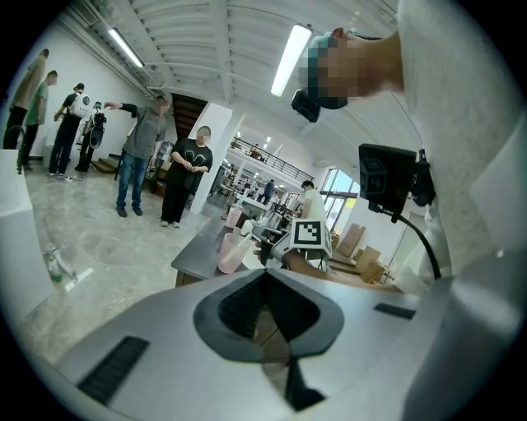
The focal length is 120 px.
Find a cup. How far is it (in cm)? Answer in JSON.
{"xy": [231, 252], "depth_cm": 32.7}
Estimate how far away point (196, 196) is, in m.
2.448
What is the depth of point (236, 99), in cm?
222.6
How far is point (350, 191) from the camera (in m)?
4.569
